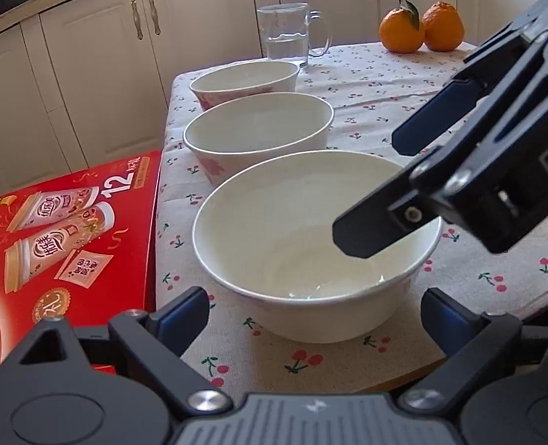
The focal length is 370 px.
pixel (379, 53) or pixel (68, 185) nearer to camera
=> pixel (68, 185)
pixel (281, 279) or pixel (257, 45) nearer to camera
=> pixel (281, 279)
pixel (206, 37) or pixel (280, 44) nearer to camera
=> pixel (280, 44)
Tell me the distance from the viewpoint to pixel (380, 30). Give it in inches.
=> around 21.7 in
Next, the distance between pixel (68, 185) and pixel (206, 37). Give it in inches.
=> around 36.8 in
